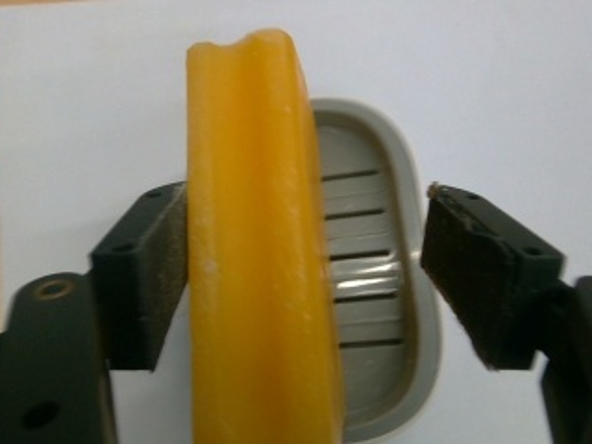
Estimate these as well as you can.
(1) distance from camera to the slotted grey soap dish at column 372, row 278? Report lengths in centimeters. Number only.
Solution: 15.6
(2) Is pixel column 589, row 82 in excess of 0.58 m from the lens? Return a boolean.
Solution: false
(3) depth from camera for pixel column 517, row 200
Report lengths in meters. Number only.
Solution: 0.225
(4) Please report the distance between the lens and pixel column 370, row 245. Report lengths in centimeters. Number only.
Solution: 15.9
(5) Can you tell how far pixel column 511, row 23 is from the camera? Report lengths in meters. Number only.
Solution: 0.260
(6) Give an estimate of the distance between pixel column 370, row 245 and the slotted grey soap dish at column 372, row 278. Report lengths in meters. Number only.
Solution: 0.013
